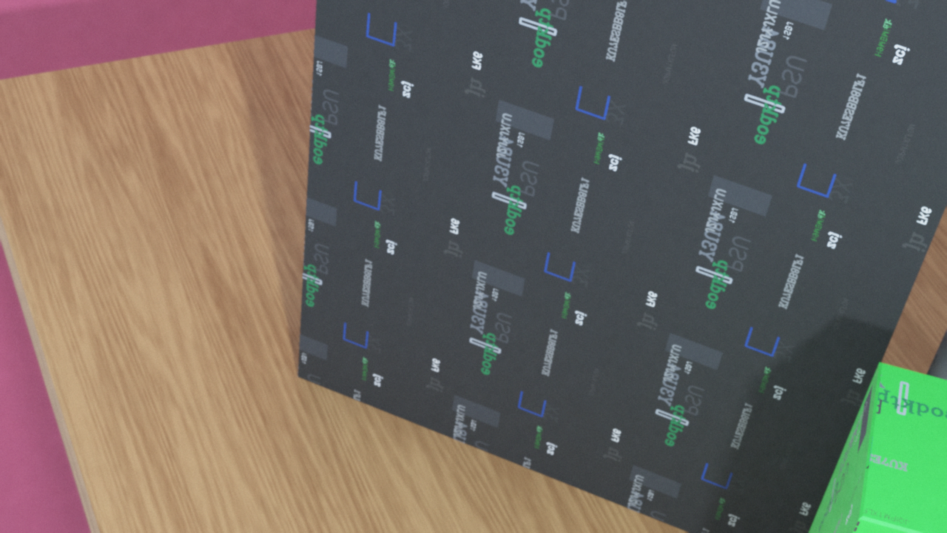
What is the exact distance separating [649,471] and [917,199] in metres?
0.180

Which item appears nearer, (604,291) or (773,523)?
(604,291)

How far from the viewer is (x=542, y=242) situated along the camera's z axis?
60.0 cm

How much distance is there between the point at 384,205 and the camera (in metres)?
0.620

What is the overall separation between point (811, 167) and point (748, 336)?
8.0 cm

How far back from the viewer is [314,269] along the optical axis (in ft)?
2.160

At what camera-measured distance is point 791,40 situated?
506 mm

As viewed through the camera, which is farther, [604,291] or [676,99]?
[604,291]

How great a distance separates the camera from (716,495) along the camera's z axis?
650 mm

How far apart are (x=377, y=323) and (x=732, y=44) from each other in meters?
0.209

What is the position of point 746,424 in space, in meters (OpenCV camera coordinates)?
(0.100, 0.058, 0.619)

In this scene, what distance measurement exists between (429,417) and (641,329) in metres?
0.119

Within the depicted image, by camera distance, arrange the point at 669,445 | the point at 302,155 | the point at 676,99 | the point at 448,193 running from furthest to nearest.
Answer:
the point at 302,155, the point at 669,445, the point at 448,193, the point at 676,99

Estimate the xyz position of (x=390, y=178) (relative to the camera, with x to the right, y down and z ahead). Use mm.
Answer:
(-30, -32, 610)

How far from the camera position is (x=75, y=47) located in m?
1.059

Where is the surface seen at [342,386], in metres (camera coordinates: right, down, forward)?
(-0.054, 0.049, 0.698)

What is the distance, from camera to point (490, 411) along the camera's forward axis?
0.671 meters

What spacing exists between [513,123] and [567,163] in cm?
2.3

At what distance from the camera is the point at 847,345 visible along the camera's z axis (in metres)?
0.575

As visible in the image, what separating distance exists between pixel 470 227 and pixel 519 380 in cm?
7.5

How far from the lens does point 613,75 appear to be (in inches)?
21.28

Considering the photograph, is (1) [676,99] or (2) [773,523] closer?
(1) [676,99]

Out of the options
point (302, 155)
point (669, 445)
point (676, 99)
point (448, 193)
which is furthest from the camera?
point (302, 155)
